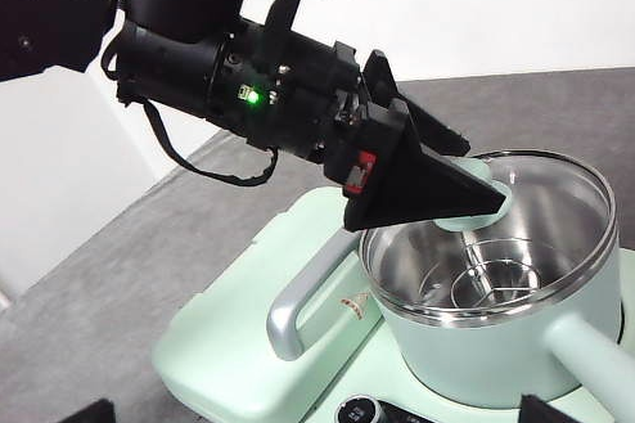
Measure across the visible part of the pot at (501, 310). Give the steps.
True size ~ 13.5 cm
Edges: (413, 372), (618, 289)
Apparent size = sqrt((618 - 413)**2 + (372 - 289)**2) = 221 px
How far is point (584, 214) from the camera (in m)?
0.361
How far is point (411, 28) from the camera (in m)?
0.862
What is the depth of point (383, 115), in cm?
29.2
